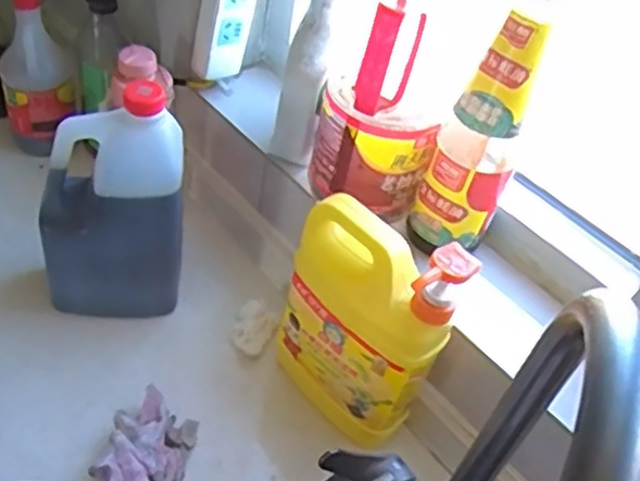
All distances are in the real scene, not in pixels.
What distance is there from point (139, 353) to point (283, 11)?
43.0 centimetres

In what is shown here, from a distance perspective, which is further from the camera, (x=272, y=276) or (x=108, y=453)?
(x=272, y=276)

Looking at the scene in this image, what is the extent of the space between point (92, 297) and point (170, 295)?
8.0cm

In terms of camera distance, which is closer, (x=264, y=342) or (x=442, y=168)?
(x=442, y=168)

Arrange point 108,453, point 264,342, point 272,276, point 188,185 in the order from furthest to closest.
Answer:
1. point 188,185
2. point 272,276
3. point 264,342
4. point 108,453

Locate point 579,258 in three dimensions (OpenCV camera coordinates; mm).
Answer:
(221, 15, 634)

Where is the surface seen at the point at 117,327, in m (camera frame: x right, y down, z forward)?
(-0.210, 0.090, 0.706)

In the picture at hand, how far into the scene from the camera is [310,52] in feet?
2.127

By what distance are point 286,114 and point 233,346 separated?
24.0 centimetres

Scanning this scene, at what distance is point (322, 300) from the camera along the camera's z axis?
59.7 cm

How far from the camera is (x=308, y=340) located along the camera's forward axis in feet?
2.083

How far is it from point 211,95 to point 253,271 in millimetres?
207

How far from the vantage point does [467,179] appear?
0.596m

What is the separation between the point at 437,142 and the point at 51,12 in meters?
0.689

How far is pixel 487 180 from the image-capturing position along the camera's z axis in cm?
60.7

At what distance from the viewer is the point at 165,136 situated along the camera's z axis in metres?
0.585

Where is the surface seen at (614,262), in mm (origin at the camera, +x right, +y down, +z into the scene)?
(250, 19, 635)

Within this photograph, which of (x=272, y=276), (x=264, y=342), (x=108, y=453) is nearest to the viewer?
(x=108, y=453)

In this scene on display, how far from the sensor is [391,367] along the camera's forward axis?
0.575 meters

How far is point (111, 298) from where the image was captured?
703mm

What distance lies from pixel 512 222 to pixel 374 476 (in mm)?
265

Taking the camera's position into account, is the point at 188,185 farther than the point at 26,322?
Yes

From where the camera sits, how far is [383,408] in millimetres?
624
